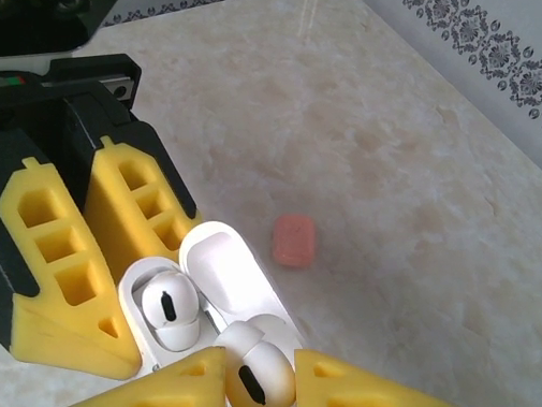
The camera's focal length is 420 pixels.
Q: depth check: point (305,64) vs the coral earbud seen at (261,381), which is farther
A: Point (305,64).
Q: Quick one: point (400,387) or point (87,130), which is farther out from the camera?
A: Point (87,130).
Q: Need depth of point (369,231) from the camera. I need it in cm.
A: 49.3 centimetres.
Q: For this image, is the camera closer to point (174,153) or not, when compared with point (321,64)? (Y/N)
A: Y.
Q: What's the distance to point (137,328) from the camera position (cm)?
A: 11.2 centimetres.
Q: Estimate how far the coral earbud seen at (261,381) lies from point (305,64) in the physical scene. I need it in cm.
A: 61.1 centimetres.
